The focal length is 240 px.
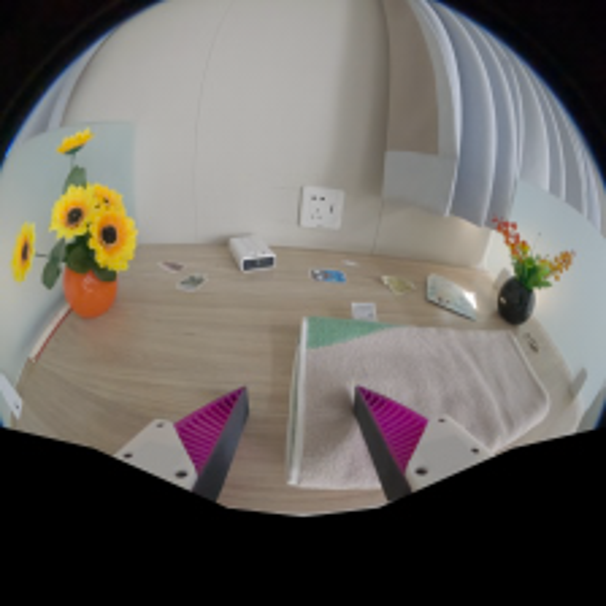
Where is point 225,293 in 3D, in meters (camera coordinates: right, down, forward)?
(-0.115, -0.013, 0.341)

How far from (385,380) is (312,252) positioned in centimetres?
34.3

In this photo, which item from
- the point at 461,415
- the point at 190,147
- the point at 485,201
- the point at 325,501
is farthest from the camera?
the point at 190,147

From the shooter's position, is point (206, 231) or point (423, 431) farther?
point (206, 231)

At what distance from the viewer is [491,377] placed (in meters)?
0.215

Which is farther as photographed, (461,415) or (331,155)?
(331,155)

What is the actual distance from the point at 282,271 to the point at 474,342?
33.8 centimetres

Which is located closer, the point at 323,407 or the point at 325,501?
the point at 325,501

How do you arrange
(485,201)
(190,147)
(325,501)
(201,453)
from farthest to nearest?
(190,147) → (485,201) → (325,501) → (201,453)

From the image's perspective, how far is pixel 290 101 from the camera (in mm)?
335

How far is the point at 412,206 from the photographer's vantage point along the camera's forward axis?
0.478 m

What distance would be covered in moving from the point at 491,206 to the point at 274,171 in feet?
1.615

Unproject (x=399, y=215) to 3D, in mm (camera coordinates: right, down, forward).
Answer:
(220, -201, 488)

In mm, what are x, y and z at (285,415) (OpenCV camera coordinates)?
(-16, 100, 193)

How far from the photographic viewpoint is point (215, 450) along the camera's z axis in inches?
3.16

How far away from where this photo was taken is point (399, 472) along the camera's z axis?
0.064 metres

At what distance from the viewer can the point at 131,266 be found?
1.263 feet

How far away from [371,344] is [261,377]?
4.99 inches

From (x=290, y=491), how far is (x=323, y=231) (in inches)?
18.76

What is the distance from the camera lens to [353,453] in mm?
150

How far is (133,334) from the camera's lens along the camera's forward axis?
243 mm

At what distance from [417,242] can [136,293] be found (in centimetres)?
61.2

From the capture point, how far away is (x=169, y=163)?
37.9cm
